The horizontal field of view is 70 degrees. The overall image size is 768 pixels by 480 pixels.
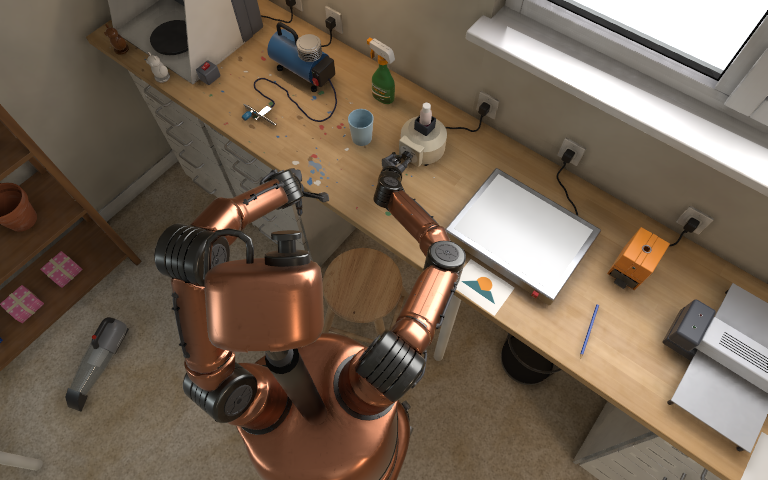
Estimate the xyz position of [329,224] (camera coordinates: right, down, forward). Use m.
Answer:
(-0.232, -0.066, 2.346)

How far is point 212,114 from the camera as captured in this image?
1851mm

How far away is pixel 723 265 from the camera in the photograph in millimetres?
1580

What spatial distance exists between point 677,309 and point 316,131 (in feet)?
3.95

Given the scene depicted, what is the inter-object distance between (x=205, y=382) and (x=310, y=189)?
805 millimetres

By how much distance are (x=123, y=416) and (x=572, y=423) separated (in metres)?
1.80

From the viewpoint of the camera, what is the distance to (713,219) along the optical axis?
4.939 feet

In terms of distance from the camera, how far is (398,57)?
1.87 meters

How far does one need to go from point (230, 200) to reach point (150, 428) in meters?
1.61

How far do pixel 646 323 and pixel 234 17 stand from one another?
162.9 cm

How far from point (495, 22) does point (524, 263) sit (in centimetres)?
66.2

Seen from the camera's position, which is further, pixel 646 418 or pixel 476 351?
pixel 476 351

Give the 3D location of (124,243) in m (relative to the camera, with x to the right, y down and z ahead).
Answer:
(-1.123, 0.015, 2.385)

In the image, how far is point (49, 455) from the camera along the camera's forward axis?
215.6 cm

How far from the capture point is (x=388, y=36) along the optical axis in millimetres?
1826

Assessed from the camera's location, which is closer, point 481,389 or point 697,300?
point 697,300

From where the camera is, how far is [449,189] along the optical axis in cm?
170.6

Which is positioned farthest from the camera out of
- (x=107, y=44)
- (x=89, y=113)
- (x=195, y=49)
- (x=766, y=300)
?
(x=89, y=113)

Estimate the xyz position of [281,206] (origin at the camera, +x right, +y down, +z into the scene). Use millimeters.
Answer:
(-216, -71, 1163)

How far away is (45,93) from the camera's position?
80.60 inches

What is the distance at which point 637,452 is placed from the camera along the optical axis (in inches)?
63.58

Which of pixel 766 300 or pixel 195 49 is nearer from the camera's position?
pixel 766 300

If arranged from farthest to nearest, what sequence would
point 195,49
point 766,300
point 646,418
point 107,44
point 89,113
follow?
1. point 89,113
2. point 107,44
3. point 195,49
4. point 766,300
5. point 646,418
